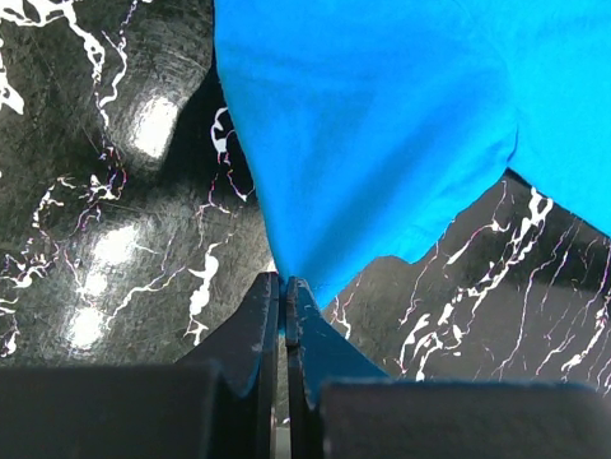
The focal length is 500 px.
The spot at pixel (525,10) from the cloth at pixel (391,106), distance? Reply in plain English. The distance of the spot at pixel (525,10) from the cloth at pixel (391,106) is about 9.9 cm.
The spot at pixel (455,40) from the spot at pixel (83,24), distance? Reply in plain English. The distance of the spot at pixel (455,40) from the spot at pixel (83,24) is about 16.8 cm.
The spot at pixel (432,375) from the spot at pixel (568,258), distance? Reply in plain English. The distance of the spot at pixel (432,375) from the spot at pixel (568,258) is about 12.9 cm.
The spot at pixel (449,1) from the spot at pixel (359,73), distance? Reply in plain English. The distance of the spot at pixel (449,1) from the spot at pixel (359,73) is about 6.1 cm.
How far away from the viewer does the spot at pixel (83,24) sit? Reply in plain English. The image puts the spot at pixel (83,24) at a depth of 17.1 cm.
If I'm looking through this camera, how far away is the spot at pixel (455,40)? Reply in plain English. The range from the camera to the spot at pixel (455,40) is 24.2 cm.
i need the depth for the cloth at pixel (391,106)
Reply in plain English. The distance between the lens and the cloth at pixel (391,106) is 22.9 cm.
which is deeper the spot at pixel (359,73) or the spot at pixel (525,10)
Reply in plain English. Looking at the spot at pixel (359,73) and the spot at pixel (525,10), the one further back is the spot at pixel (525,10).
